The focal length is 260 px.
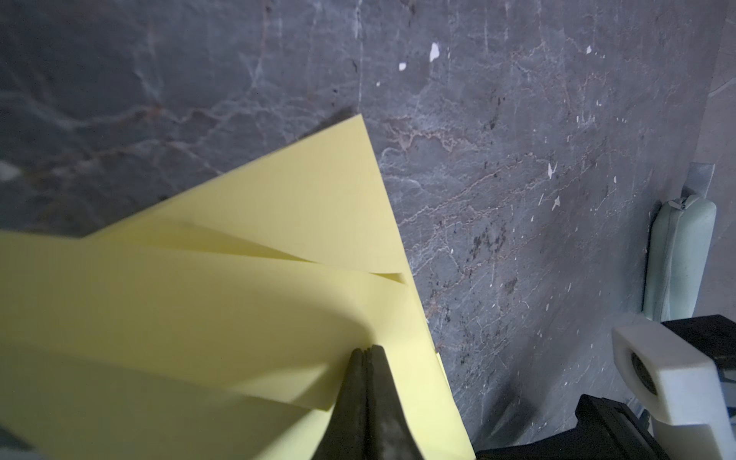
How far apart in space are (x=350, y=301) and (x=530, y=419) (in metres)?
0.217

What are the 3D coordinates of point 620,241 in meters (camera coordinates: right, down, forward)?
(0.260, 0.023, 0.264)

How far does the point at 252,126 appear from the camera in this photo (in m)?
0.066

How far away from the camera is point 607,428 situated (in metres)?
0.156

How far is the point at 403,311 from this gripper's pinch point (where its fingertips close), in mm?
24

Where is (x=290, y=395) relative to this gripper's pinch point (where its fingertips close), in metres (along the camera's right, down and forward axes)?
(-0.023, 0.001, -0.014)

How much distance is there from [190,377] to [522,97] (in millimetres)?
166

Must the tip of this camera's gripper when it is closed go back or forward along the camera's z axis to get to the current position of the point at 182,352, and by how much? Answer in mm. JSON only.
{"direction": "back", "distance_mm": 32}

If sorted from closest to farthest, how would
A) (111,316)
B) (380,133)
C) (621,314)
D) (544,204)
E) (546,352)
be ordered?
(111,316) → (380,133) → (544,204) → (546,352) → (621,314)

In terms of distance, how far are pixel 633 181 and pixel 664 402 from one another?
228 mm

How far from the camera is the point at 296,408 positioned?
0.268ft

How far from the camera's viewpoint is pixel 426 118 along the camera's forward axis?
0.317 feet

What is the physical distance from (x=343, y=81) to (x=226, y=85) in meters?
0.032

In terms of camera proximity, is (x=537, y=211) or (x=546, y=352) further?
(x=546, y=352)

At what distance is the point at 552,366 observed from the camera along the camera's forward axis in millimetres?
212

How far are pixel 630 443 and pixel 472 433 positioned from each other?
87mm

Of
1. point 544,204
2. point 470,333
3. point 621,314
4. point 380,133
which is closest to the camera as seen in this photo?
point 380,133

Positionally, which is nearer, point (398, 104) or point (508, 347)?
point (398, 104)

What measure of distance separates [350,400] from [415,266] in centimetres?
5.2

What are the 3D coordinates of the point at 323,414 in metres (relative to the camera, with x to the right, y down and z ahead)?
(-0.015, 0.063, 0.088)

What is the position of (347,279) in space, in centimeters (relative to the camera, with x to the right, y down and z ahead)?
(-0.7, 1.9, 8.5)

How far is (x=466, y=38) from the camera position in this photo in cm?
10.1

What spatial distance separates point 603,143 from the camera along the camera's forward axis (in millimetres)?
198

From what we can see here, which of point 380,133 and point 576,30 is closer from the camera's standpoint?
point 380,133

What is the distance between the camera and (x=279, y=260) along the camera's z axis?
7.2cm

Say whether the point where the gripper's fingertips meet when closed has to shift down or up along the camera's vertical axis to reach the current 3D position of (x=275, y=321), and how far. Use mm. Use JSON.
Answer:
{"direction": "up", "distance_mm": 23}

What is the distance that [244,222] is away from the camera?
6.6 centimetres
